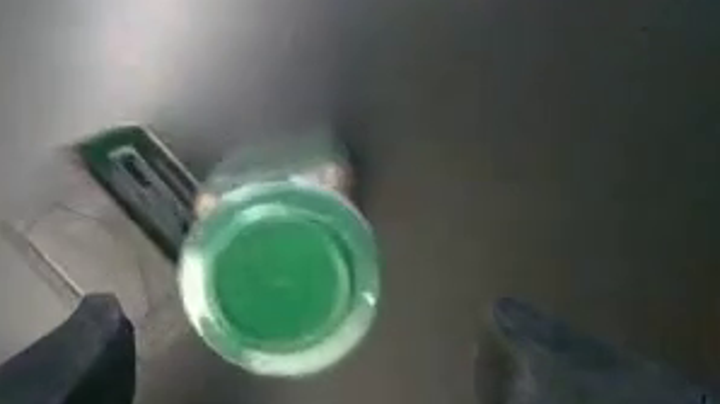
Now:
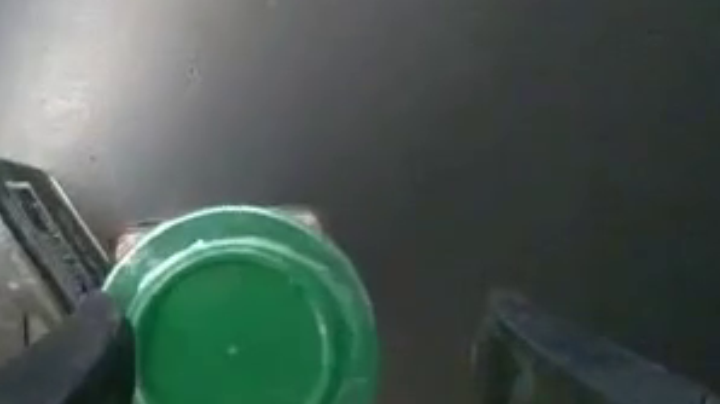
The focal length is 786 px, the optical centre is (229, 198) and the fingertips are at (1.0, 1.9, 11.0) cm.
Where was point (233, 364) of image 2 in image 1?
[281, 292]
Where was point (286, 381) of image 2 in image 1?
[325, 306]
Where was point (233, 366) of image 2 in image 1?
[281, 293]
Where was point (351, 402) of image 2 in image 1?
[365, 309]
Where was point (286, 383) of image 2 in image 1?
[325, 308]
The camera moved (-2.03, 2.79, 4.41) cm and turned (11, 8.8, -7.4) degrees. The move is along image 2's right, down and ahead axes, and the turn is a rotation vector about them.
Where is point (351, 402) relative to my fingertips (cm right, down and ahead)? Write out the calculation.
In image 1: (365, 309)
Lens distortion: small
Corrected for the turn = (365, 309) rotated by (-11, -8.8, 7.4) degrees = (221, 476)
Disparity in x = 221 − 351 = -130 px
Pixels from centre = 221 − 229 = -8 px
Depth = (focal length × move right − pixels from centre × move ahead) ÷ disparity = (786 × (-2.03) − (-8) × 4.41) ÷ (-130) = (-1595.58 − (-35.28)) ÷ (-130) = -1560.3 ÷ (-130) = 12.0 cm
Right of the camera = (x − centre x) × depth ÷ focal length = (351 − 229) × 12.0 ÷ 786 = 1.9 cm
Down from the camera = (y − centre y) × depth ÷ focal length = (402 − 198) × 12.0 ÷ 786 = 3.1 cm
From the fingertips = (right, down, depth) − fingertips = (1.9, 3.1, 12.0) − (1.0, 1.9, 11.0) = (0.9, 1.2, 1.0) cm
Would closing now pinch that exact spot? maybe
